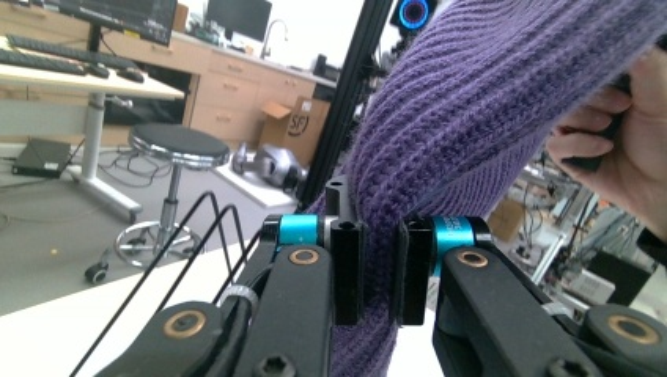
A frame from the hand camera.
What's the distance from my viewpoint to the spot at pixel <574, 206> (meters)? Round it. 1.91 meters
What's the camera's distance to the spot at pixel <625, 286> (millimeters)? 2291 millimeters
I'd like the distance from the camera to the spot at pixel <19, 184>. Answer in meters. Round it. 1.59 meters
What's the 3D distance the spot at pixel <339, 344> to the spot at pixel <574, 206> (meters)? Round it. 2.27 meters
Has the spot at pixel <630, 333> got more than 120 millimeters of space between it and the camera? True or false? False
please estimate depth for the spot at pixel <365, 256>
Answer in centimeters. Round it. 9 centimeters
